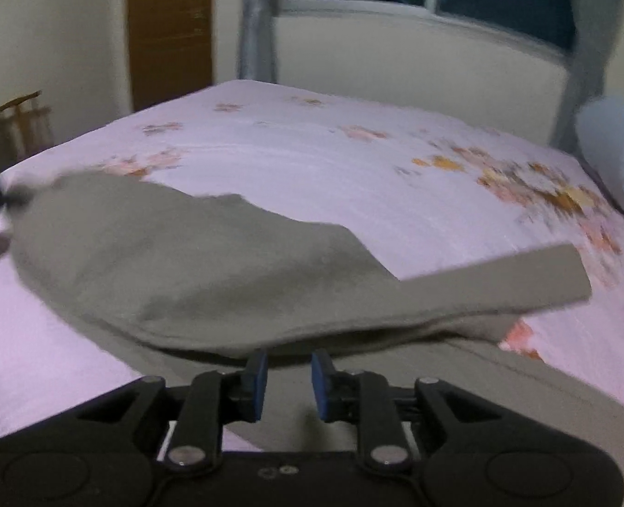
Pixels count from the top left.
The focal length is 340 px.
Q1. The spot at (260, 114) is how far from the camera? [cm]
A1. 87

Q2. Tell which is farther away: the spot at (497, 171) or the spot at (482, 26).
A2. spot at (482, 26)

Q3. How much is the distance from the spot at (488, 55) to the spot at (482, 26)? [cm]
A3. 15

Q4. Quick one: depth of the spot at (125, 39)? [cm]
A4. 182

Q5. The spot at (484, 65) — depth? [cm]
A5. 130

